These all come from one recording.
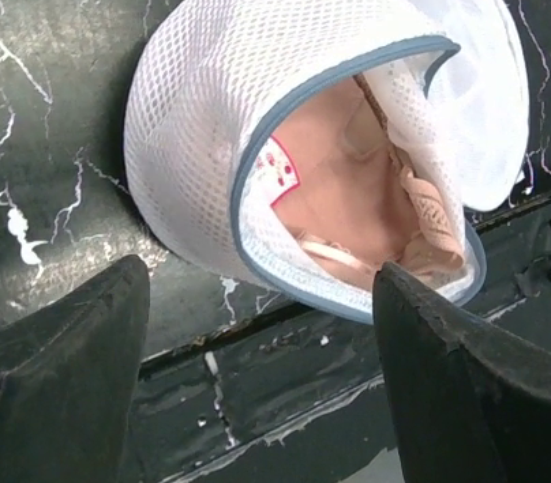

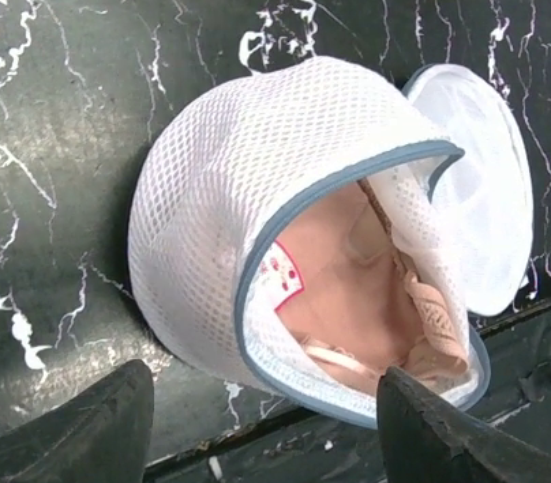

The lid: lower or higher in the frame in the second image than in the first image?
lower
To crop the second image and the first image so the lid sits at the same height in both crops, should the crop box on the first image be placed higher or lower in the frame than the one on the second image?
higher
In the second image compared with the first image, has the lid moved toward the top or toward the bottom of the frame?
toward the bottom
